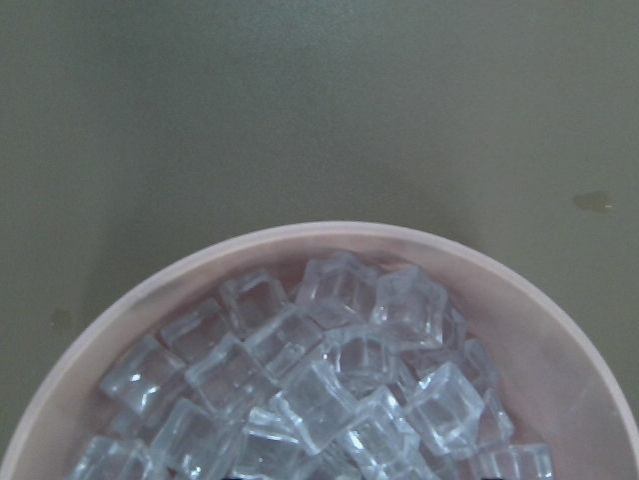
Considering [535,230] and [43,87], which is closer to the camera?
[43,87]

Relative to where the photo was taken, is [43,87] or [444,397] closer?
[444,397]

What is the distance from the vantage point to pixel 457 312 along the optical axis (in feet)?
0.618

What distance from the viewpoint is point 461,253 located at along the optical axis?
0.138 m

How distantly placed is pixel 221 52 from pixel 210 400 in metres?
0.162

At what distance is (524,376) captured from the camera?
18.3 cm

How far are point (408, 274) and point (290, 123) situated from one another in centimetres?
10.5

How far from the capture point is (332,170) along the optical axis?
0.769 feet

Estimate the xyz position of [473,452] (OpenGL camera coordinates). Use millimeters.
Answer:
(62, -87, -188)

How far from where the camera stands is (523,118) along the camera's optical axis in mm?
244

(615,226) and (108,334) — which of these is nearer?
(108,334)

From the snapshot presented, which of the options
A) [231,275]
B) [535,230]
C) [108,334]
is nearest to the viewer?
[108,334]

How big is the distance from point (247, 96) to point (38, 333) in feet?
0.503

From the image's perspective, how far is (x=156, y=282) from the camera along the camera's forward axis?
0.430ft

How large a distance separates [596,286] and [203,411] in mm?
212

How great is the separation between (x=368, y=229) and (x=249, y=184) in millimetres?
110

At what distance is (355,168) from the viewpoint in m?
0.236

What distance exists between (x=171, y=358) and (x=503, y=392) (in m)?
0.139

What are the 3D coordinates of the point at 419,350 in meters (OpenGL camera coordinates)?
(0.039, -0.044, -0.181)

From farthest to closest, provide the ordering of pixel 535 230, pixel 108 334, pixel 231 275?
pixel 535 230 > pixel 231 275 > pixel 108 334

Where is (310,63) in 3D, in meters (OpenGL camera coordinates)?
(-0.005, 0.088, -0.232)

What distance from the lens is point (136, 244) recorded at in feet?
0.742

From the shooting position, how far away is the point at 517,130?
244 mm
